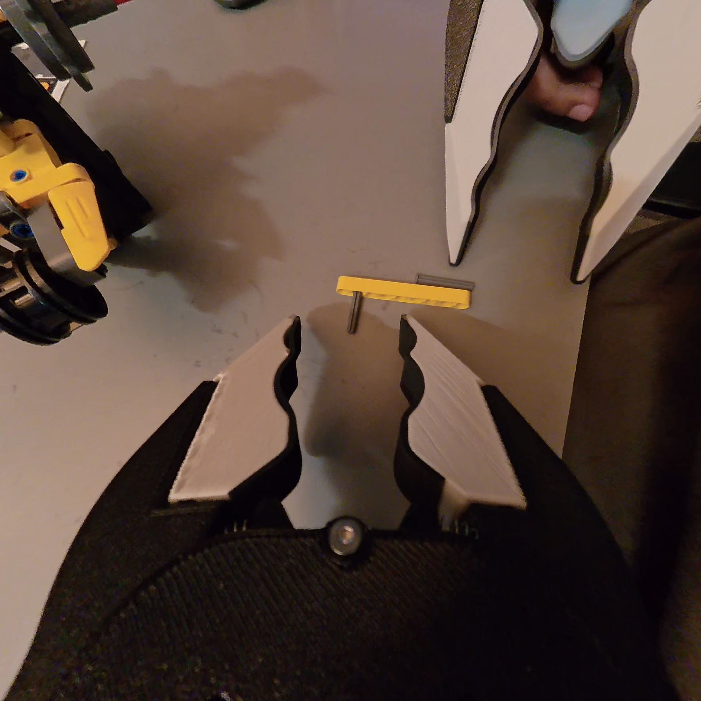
The range from the camera to the dark grey axle at x=353, y=311 is 15.9 centimeters.
The camera sees the flat yellow beam at x=404, y=296 at a depth of 15.7 centimeters.
From the viewpoint of this photo, the grey table at x=265, y=152 is 19.8 centimeters away.
In this image, the depth of the surface at x=430, y=541 is roughly 5.2 centimeters.
From the lens, the surface at x=419, y=446 is about 7.3 centimeters away.
In this photo, of the surface at x=382, y=699 and the surface at x=631, y=402, the one closer to the camera is the surface at x=382, y=699.
